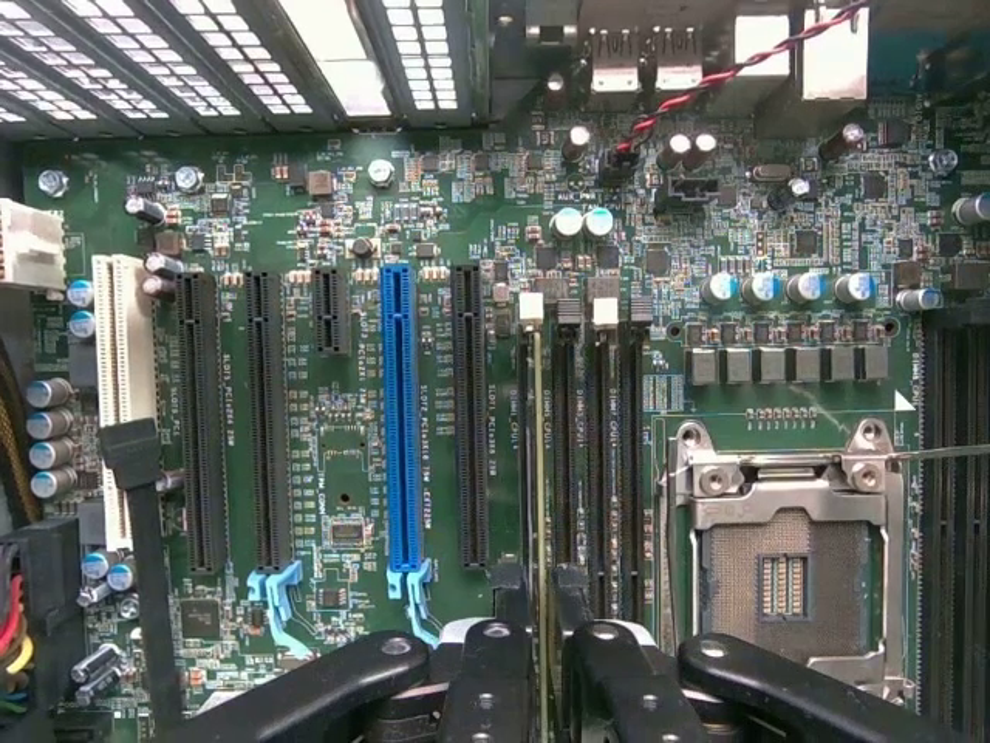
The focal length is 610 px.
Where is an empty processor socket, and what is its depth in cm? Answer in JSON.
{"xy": [781, 575], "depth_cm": 18.9}
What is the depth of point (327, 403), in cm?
18.9
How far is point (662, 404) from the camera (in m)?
0.188
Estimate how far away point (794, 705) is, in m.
0.084
